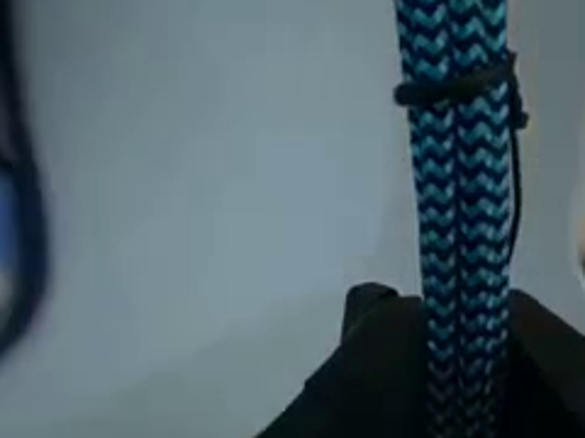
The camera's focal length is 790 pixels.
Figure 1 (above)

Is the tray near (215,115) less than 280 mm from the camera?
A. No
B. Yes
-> B. Yes
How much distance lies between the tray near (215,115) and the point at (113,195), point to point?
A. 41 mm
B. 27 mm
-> B. 27 mm
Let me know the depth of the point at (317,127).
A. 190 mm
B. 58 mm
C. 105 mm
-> A. 190 mm
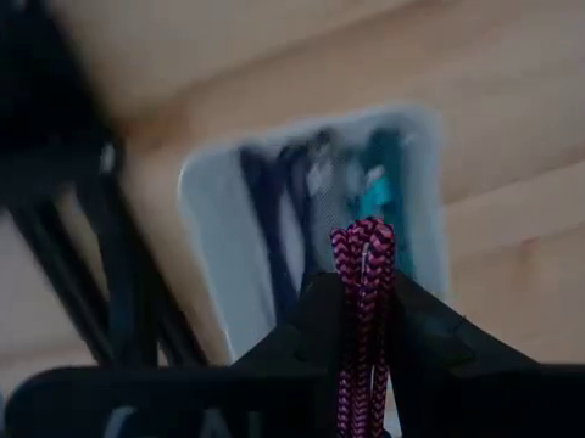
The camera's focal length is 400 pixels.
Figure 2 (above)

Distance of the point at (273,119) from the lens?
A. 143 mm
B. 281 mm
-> B. 281 mm
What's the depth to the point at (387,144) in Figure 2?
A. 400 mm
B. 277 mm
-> B. 277 mm
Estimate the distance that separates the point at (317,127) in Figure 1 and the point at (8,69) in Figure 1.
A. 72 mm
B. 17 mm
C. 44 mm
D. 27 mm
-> A. 72 mm
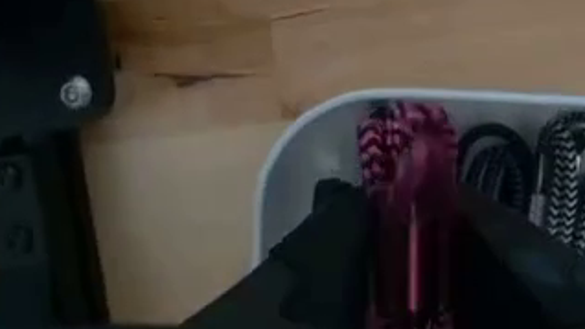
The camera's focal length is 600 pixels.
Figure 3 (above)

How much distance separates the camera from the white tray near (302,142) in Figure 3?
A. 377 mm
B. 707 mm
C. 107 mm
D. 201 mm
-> D. 201 mm
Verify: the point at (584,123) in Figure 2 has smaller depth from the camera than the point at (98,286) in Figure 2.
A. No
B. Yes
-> B. Yes
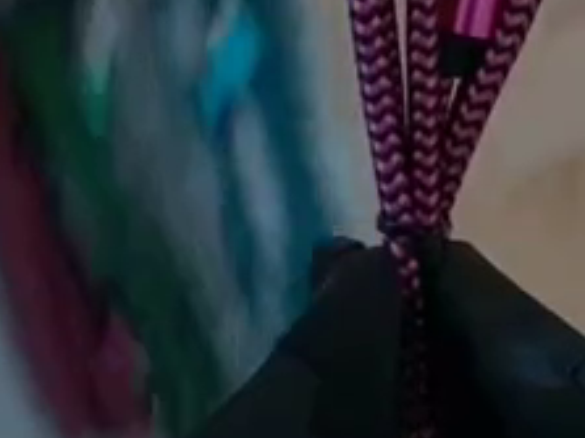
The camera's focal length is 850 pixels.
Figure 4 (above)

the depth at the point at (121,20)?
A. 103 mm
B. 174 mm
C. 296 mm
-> C. 296 mm
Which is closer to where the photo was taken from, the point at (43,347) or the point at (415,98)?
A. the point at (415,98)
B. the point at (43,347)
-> A. the point at (415,98)
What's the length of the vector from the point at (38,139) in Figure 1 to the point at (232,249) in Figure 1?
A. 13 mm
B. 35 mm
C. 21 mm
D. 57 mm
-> D. 57 mm
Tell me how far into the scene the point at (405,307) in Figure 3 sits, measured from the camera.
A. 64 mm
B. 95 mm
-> B. 95 mm
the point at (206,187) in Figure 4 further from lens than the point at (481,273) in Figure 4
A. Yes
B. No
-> A. Yes
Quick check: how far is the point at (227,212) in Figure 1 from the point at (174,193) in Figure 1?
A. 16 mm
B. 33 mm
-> A. 16 mm
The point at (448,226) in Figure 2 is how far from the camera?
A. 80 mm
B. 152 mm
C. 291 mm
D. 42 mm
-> C. 291 mm
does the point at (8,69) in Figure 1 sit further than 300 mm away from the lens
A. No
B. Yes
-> A. No
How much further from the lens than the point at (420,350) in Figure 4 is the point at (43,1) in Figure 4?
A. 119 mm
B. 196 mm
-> B. 196 mm
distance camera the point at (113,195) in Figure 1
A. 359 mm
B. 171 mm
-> B. 171 mm
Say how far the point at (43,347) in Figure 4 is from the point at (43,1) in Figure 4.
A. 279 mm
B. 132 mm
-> B. 132 mm
